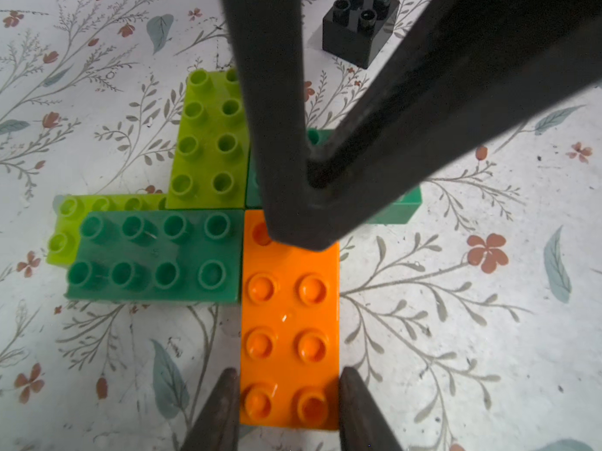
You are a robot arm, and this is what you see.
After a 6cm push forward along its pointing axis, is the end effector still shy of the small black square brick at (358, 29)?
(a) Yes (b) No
(a)
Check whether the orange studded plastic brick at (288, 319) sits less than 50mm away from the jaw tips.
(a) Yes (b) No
(a)
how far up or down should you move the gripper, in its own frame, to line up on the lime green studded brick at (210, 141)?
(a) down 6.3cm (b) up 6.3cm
(b)
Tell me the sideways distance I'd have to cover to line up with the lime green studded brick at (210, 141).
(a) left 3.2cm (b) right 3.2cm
(a)
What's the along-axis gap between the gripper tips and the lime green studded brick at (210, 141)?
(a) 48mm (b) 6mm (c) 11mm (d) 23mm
(a)
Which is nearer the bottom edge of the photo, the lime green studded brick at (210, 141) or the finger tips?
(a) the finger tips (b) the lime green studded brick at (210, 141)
(a)
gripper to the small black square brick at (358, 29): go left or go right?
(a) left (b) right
(b)
